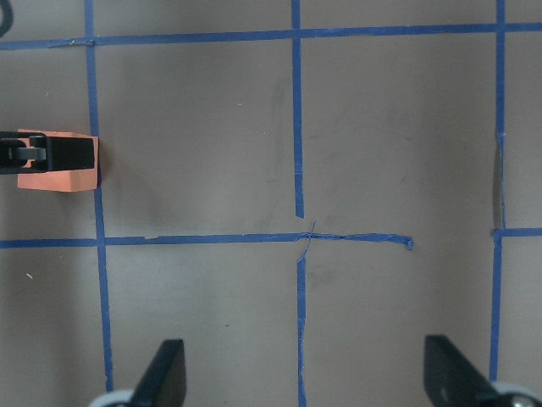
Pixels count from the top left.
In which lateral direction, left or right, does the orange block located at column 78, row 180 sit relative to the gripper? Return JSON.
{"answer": "left"}
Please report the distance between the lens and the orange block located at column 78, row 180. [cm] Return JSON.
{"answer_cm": 43.1}
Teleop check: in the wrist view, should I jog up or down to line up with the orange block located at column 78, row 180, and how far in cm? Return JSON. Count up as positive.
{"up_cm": 5.6}
